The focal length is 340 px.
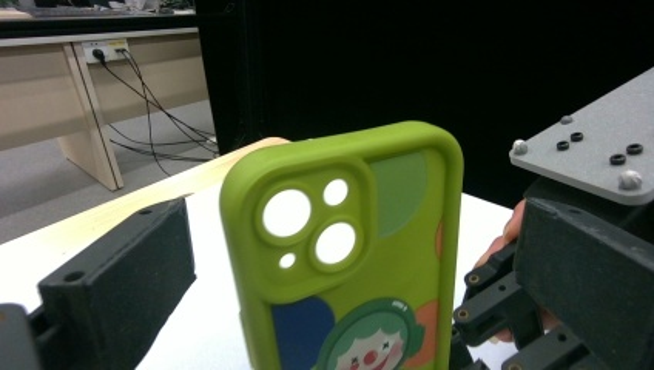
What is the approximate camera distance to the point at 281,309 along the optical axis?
91 mm

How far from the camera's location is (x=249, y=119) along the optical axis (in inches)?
57.21

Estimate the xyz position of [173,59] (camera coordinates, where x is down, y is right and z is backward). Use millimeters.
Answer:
(-603, -727, -1583)

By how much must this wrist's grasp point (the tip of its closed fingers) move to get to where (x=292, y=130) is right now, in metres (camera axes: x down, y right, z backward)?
(-0.249, -0.157, -1.341)

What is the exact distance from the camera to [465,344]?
0.164 meters

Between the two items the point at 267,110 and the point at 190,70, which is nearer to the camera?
the point at 267,110

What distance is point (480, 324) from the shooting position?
0.543ft

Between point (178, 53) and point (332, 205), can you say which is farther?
point (178, 53)

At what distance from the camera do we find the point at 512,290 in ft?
0.527

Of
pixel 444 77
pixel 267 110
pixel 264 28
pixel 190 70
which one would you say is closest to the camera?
pixel 444 77

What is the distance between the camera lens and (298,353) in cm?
9.8

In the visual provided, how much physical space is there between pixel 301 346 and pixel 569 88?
93.4 centimetres

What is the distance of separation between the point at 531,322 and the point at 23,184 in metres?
2.190

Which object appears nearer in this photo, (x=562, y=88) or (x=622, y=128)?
(x=622, y=128)

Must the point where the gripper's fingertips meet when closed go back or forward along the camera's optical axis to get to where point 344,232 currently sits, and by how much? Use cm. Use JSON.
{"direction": "back", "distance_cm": 2.2}

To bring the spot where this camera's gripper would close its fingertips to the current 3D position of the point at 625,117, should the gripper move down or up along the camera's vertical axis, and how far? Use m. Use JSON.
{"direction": "up", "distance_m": 0.035}

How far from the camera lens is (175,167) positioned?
5.867 ft

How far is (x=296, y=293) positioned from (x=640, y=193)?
0.376 feet

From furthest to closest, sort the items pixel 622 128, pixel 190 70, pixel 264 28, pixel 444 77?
1. pixel 190 70
2. pixel 264 28
3. pixel 444 77
4. pixel 622 128

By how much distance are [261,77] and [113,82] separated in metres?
0.644

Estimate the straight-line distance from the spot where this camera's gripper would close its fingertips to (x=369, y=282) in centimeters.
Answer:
2.5

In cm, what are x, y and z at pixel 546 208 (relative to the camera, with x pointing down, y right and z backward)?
(0.6, 5.3, -8.0)

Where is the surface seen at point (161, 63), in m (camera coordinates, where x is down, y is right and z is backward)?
(-0.569, -0.770, -1.551)

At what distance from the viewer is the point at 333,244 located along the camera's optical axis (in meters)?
0.091

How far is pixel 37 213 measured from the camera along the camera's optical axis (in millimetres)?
1456

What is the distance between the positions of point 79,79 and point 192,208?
130.7cm

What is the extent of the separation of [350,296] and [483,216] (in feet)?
1.219
